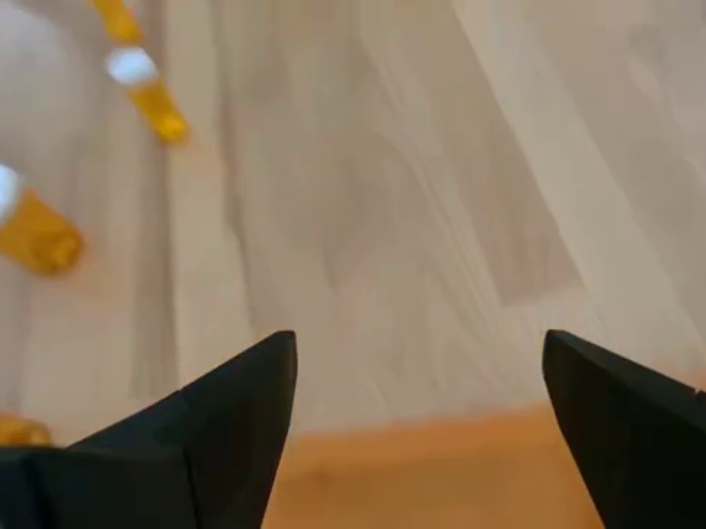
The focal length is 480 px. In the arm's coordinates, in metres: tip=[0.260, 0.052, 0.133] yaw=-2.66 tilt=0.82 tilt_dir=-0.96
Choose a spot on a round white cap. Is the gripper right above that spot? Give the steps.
Round white cap: at (130, 66)
Spot straight below the gripper: (433, 426)
Error right in the picture ≈ -0.176 m
Error up in the picture ≈ 0.207 m
Picture right, in the arm's axes = (cos(yaw), sin(yaw)) = (cos(-2.66), sin(-2.66)) = (-0.886, -0.463)
Picture up, in the arm's axes = (-sin(yaw), cos(yaw)) = (0.463, -0.886)
Move = error right × picture right + error up × picture up = -0.176 × (-0.886, -0.463) + 0.207 × (0.463, -0.886) = (0.252, -0.102) m
Goal = tip + move = (0.260, 0.052) + (0.252, -0.102) = (0.512, -0.050) m
Length of the move = √(0.252² + (-0.102)²) = 0.272 m
Lined up (within 0.02 m)? 0.272 ≥ 0.02, so no
